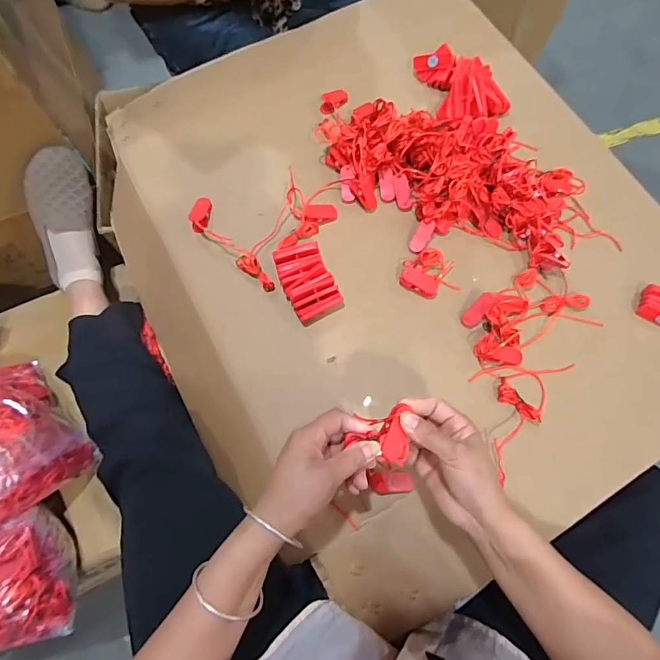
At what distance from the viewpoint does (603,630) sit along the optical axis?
34.3 centimetres

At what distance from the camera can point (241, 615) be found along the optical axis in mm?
364

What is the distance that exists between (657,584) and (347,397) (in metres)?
0.40

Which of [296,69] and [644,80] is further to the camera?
[644,80]

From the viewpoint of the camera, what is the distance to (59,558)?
0.63 m

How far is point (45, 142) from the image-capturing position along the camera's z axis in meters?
0.71

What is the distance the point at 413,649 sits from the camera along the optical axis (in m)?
0.45

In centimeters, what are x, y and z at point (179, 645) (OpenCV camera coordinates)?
(-10.9, 23.2, 34.1)

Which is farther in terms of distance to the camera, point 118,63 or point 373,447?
point 118,63

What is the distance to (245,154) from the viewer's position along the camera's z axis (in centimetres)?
64.4

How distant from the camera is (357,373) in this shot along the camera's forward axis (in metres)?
0.55

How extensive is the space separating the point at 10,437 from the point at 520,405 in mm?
637

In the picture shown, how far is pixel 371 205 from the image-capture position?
2.006ft

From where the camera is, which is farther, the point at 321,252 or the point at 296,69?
the point at 296,69

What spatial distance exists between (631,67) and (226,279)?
1554mm

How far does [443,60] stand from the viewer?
0.67m

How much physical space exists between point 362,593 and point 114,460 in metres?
0.33

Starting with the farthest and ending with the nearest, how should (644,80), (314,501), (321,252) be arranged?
(644,80) > (321,252) > (314,501)

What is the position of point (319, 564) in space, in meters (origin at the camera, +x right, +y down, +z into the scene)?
(-0.009, 0.255, 0.493)

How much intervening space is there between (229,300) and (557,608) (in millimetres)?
467

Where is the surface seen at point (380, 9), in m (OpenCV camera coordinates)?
(0.086, -0.535, 0.732)

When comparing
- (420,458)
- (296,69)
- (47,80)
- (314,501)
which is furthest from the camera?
(47,80)

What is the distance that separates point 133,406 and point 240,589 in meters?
0.30
